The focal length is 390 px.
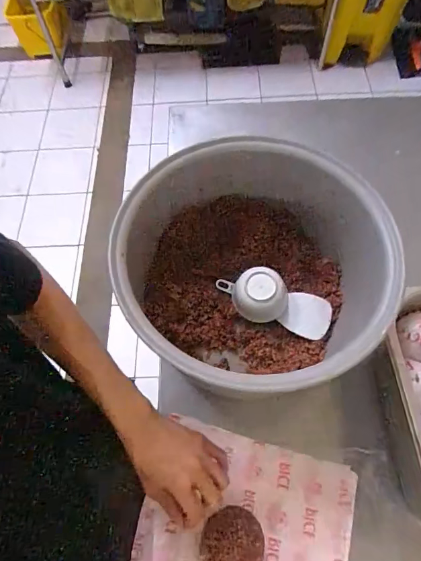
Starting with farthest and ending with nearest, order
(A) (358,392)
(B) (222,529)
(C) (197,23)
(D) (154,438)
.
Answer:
1. (C) (197,23)
2. (A) (358,392)
3. (B) (222,529)
4. (D) (154,438)

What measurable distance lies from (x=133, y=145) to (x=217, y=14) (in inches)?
34.57

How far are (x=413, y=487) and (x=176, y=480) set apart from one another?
1.129ft

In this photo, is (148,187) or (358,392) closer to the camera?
(148,187)

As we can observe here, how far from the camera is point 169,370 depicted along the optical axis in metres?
0.591

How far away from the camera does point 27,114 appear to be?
7.604ft

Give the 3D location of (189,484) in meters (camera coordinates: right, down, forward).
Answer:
(-0.024, 0.231, 0.444)

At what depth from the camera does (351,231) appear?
1.995 ft

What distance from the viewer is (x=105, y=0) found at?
1928mm

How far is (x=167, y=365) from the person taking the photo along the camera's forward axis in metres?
0.589

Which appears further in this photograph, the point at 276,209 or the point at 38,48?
the point at 38,48

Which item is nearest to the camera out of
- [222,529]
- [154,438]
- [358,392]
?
[154,438]

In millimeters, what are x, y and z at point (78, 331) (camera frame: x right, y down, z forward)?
(-154, 59, 448)

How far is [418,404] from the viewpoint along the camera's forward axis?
0.506m

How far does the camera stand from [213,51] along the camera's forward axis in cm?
243.0

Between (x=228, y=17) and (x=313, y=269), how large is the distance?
6.959ft

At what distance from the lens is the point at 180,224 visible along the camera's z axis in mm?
607

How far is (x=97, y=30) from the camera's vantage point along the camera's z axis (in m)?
2.213

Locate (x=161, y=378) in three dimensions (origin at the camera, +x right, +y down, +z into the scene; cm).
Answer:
(-7.5, 15.0, 59.6)

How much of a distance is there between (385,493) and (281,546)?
0.170 metres

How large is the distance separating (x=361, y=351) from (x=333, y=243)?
0.260m

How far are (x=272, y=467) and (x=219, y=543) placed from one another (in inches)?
4.95

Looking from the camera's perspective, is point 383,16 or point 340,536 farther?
point 383,16
